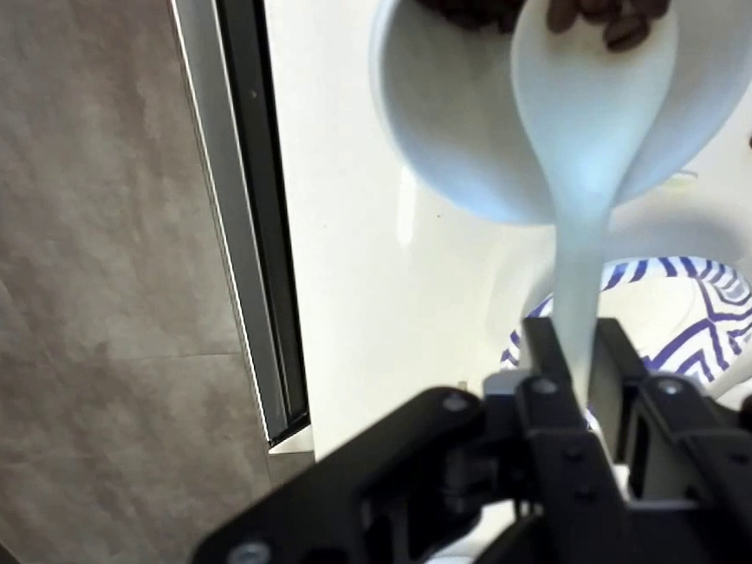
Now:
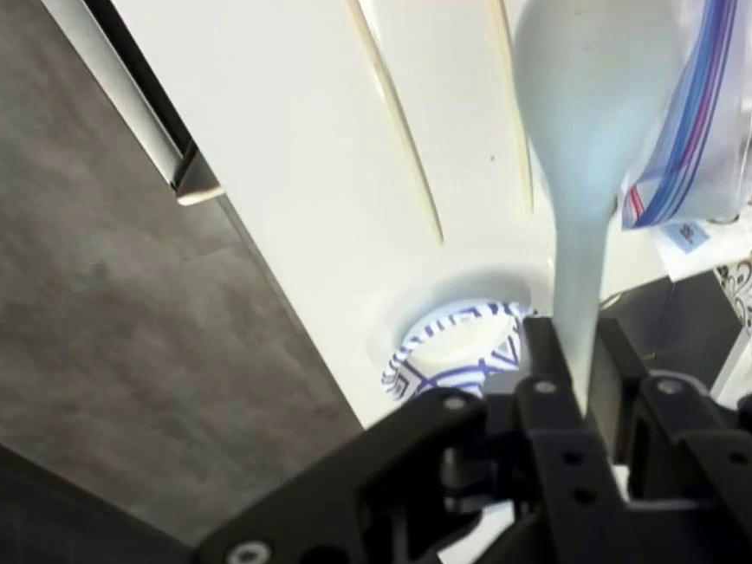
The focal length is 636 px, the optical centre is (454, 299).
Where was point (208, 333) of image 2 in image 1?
[177, 421]
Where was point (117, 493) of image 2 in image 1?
[22, 547]
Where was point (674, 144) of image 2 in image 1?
hidden
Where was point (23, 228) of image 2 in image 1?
[50, 296]
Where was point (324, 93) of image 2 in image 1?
hidden
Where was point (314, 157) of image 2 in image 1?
hidden
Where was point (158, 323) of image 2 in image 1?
[134, 402]
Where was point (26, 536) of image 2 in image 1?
out of view
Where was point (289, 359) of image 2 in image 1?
[244, 462]
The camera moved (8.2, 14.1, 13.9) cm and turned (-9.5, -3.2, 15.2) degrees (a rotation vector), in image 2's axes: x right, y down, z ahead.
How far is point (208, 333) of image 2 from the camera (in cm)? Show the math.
Same point in image 1: (177, 421)
Lens distortion: small
Without the rotation = (177, 421) rotated by (9.5, 3.2, -15.2) degrees = (250, 374)
Disparity in x = 250 - 208 = 42 px
Pixels from centre = 250 - 454 = -204 px
Depth = (focal length · move right - pixels from centre · move ahead) / disparity = (636 · 8.2 - (-204) · 13.9) / 42 = (5215.2 - (-2835.6)) / 42 = 8050.8 / 42 = 191.7 cm
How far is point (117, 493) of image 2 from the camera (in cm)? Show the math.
Same point in image 1: (22, 547)
Lens distortion: small
Without the rotation = (22, 547) rotated by (9.5, 3.2, -15.2) degrees = (154, 516)
Disparity in x = 154 - 117 = 37 px
Pixels from centre = 154 - 454 = -300 px
Depth = (focal length · move right - pixels from centre · move ahead) / disparity = (636 · 8.2 - (-300) · 13.9) / 37 = (5215.2 - (-4170)) / 37 = 9385.2 / 37 = 253.7 cm
